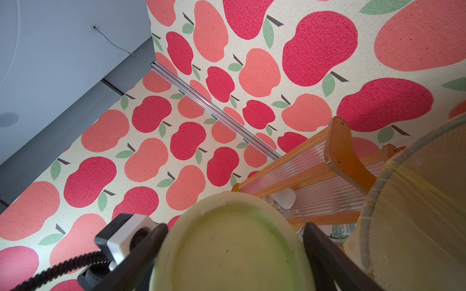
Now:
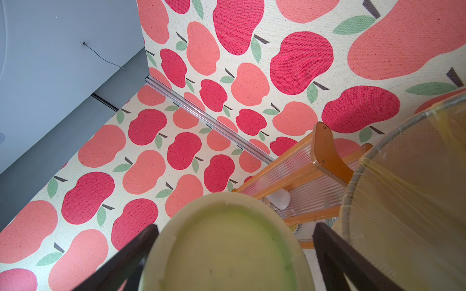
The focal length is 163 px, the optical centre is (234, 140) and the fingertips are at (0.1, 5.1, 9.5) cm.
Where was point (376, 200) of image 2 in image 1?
[403, 213]
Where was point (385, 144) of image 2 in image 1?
[421, 147]
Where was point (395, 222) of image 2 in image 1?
[426, 242]
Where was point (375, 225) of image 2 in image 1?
[401, 244]
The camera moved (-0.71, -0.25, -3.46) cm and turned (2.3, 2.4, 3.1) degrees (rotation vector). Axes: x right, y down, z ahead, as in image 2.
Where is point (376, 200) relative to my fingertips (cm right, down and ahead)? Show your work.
In image 1: (403, 213)
Lens distortion: small
With the camera's turn undone = (403, 213) rotated by (-2.3, -2.4, -3.1) degrees = (396, 209)
Parallax in x = 396 − 376 = 20 px
Pixels from centre = 396 − 234 = 162 px
Depth = (focal length × move right − pixels from centre × move ahead) / parallax = (163 × (-0.71) − 162 × (-3.46)) / 20 = (-115.73 − (-560.52)) / 20 = 444.79 / 20 = 22.2 cm
Right of the camera ≈ 19.4 cm
Down from the camera ≈ 7.7 cm
Offset = (right, down, depth) − fingertips = (19.4, 7.7, 22.2) − (0.1, 5.1, 9.5) = (19.3, 2.6, 12.7) cm
Would closing now pinch that exact spot? no
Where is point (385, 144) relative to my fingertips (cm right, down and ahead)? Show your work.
In image 1: (421, 147)
Lens distortion: small
With the camera's turn undone = (421, 147) rotated by (-2.3, -2.4, -3.1) degrees = (406, 144)
Parallax in x = 406 − 385 = 21 px
Pixels from centre = 406 − 234 = 172 px
Depth = (focal length × move right − pixels from centre × move ahead) / parallax = (163 × (-0.71) − 172 × (-3.46)) / 21 = (-115.73 − (-595.12)) / 21 = 479.39 / 21 = 22.8 cm
Right of the camera = (x − centre x) × depth / focal length = (385 − 234) × 22.8 / 163 = 21.1 cm
Down from the camera = (y − centre y) × depth / focal length = (144 − 140) × 22.8 / 163 = 0.6 cm
Offset = (right, down, depth) − fingertips = (21.1, 0.6, 22.8) − (0.1, 5.1, 9.5) = (21.0, -4.5, 13.3) cm
Would closing now pinch that exact spot? no
